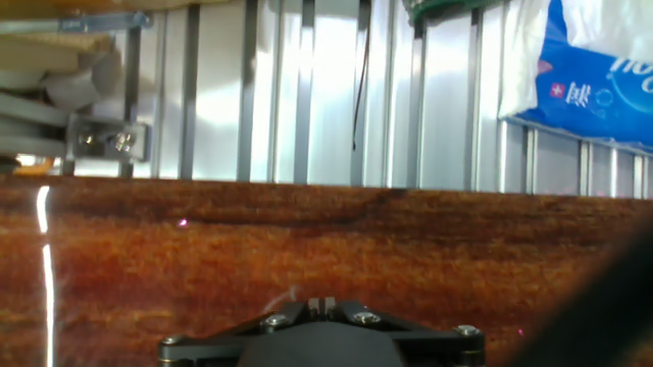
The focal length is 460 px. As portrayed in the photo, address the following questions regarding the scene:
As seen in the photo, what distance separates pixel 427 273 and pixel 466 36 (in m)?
0.17

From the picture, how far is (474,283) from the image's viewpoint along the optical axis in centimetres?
32.1

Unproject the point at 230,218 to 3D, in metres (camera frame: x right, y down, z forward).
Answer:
(-0.069, 0.027, 0.317)

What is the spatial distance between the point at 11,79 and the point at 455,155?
0.939ft

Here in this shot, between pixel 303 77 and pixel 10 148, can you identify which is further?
pixel 303 77

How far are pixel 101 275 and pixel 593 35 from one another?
351mm

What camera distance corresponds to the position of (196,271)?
0.32m

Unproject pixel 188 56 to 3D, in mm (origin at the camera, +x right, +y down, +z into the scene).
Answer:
(-98, -85, 322)

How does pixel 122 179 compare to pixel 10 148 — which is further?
pixel 122 179

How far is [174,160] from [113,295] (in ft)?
0.33

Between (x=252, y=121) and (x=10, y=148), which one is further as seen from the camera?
(x=252, y=121)

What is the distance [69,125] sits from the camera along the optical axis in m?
0.28

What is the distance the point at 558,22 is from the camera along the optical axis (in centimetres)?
28.4

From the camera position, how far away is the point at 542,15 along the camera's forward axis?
289mm

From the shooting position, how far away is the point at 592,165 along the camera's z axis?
329 millimetres

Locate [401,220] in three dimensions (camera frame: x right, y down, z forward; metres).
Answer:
(0.050, 0.029, 0.321)

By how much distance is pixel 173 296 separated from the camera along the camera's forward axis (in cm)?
31.5

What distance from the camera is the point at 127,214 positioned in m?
0.32

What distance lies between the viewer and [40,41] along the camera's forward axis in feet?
0.80

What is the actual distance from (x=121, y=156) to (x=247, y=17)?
12.8 cm

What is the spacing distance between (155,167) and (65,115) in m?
0.06
